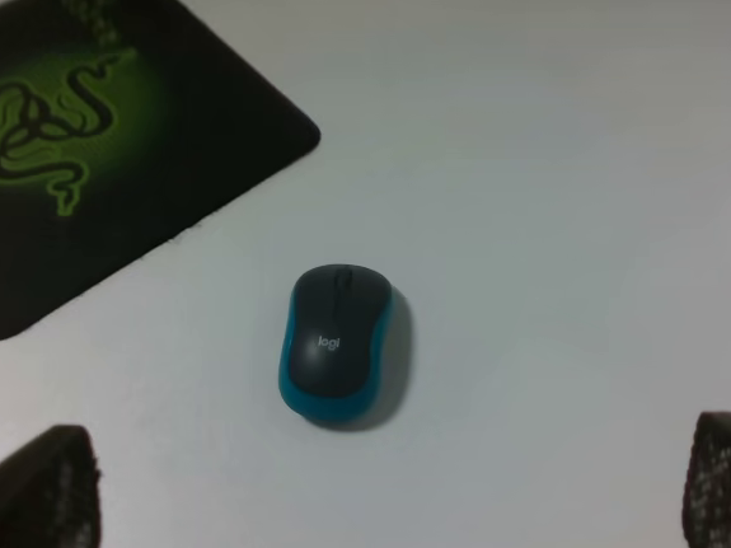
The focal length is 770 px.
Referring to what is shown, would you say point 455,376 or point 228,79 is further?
point 228,79

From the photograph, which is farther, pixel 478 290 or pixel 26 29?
pixel 26 29

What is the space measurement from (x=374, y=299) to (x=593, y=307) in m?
0.131

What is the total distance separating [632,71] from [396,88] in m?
0.169

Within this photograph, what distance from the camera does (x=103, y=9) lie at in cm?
60.3

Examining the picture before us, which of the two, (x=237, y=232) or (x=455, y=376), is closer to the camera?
(x=455, y=376)

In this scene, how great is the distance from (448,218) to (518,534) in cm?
19.6

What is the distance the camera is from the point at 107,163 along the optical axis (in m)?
0.519

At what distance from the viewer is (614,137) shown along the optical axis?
52.2 centimetres

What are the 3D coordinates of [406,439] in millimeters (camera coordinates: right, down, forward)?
(22, 88, 410)

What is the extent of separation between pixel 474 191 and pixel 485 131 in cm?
5.4

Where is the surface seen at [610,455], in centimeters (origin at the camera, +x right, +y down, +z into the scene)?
(12.7, 9.4, 40.3)

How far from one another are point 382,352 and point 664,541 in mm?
165

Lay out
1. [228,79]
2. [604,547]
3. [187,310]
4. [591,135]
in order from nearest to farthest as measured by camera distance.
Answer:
[604,547], [187,310], [591,135], [228,79]

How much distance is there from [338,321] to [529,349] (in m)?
0.113

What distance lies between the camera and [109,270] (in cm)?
47.4

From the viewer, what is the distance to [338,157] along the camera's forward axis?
20.43 inches

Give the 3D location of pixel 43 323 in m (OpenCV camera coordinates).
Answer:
(-0.188, 0.029, 0.456)

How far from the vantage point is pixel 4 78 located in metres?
0.565

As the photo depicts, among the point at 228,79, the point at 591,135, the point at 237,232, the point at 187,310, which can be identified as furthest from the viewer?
the point at 228,79

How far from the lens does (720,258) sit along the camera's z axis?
468 mm

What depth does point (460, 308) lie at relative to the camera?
452 millimetres

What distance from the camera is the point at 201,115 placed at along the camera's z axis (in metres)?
0.541
